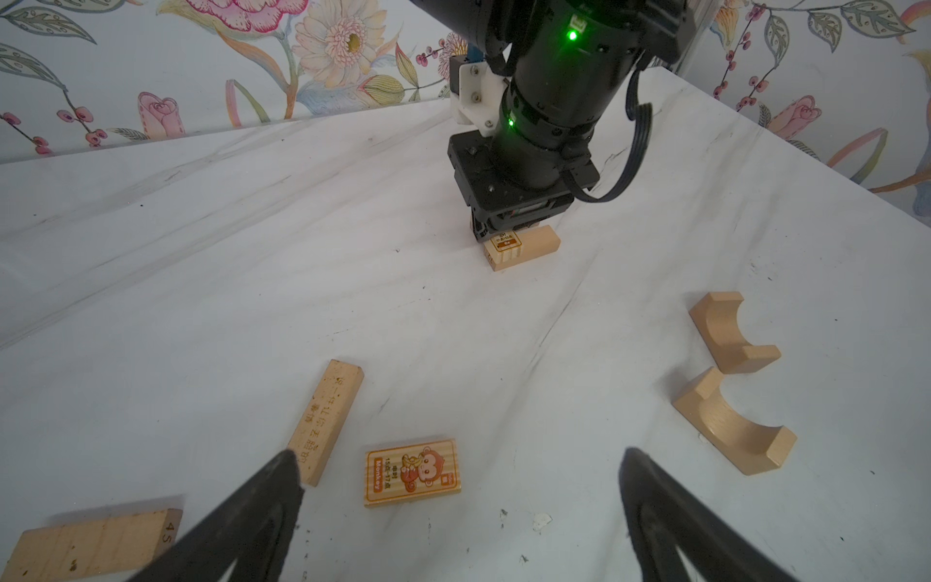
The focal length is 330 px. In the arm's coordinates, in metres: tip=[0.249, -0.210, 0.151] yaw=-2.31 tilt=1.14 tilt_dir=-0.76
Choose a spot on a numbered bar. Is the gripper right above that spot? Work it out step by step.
Numbered bar: at (91, 547)
Spot straight below the gripper: (447, 522)
Offset right in the image: about -0.197 m
Offset up in the image: about -0.011 m
Image right, in the arm's axes = (cos(yaw), sin(yaw)) = (cos(-2.31), sin(-2.31)) = (-0.674, -0.739)
Image up, in the arm's axes = (-sin(yaw), cos(yaw)) = (0.739, -0.674)
Move = offset right * image right + offset up * image up = -0.197 * (-0.674, -0.739) + (-0.011) * (0.739, -0.674) = (0.125, 0.153) m
Target = tip + move = (0.249, -0.210) + (0.125, 0.153) = (0.374, -0.057) m
Distance to move = sqrt(0.125^2 + 0.153^2) = 0.198 m
Lined up (within 0.02 m)? 0.198 >= 0.02, so no
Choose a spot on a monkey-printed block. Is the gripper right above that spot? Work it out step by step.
Monkey-printed block: at (412, 476)
Spot straight below the gripper: (447, 522)
Offset right in the image: about -0.022 m
Offset up in the image: about 0.022 m
Image right, in the arm's axes = (cos(yaw), sin(yaw)) = (cos(-2.31), sin(-2.31)) = (-0.674, -0.739)
Image up, in the arm's axes = (-sin(yaw), cos(yaw)) = (0.739, -0.674)
Move = offset right * image right + offset up * image up = -0.022 * (-0.674, -0.739) + 0.022 * (0.739, -0.674) = (0.031, 0.001) m
Target = tip + move = (0.249, -0.210) + (0.031, 0.001) = (0.280, -0.209) m
Distance to move = sqrt(0.031^2 + 0.001^2) = 0.031 m
Lined up (within 0.02 m)? 0.031 >= 0.02, so no
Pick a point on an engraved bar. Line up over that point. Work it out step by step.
Engraved bar: at (326, 421)
Spot straight below the gripper: (447, 522)
Offset right in the image: about -0.084 m
Offset up in the image: about 0.053 m
Image right, in the arm's axes = (cos(yaw), sin(yaw)) = (cos(-2.31), sin(-2.31)) = (-0.674, -0.739)
Image up, in the arm's axes = (-sin(yaw), cos(yaw)) = (0.739, -0.674)
Move = offset right * image right + offset up * image up = -0.084 * (-0.674, -0.739) + 0.053 * (0.739, -0.674) = (0.096, 0.026) m
Target = tip + move = (0.249, -0.210) + (0.096, 0.026) = (0.345, -0.184) m
Distance to move = sqrt(0.096^2 + 0.026^2) = 0.099 m
Lined up before moving (within 0.02 m)? 0.099 >= 0.02, so no
